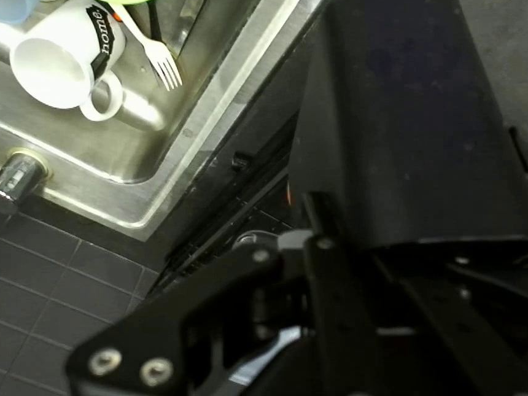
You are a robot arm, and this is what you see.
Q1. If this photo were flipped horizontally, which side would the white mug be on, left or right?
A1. Right.

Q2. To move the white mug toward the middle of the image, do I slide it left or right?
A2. Right.

